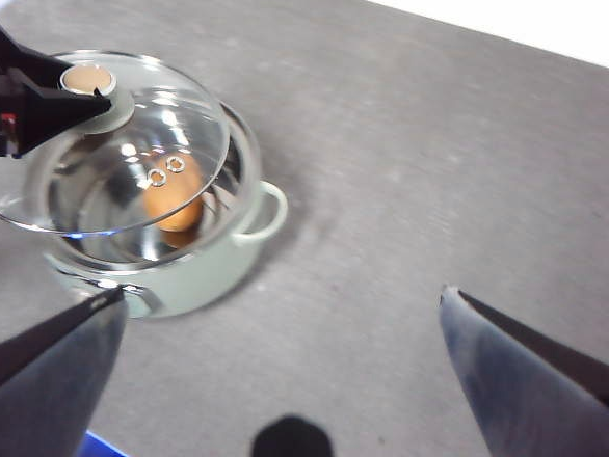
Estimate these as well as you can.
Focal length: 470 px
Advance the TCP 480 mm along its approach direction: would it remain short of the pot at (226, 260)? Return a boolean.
False
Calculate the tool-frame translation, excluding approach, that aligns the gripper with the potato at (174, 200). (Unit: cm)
Left by 11.8 cm / down by 10.5 cm.
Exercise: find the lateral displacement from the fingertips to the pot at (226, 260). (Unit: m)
Left by 0.058 m.
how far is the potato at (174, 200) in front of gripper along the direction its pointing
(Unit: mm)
357 mm.
